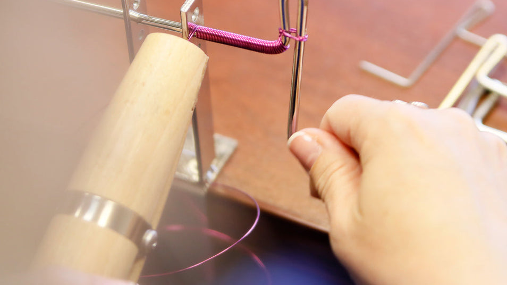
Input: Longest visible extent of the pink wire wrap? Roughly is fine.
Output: 47 millimeters
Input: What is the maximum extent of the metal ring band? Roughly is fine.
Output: 35 millimeters
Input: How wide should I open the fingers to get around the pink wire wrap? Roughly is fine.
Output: 5 millimeters
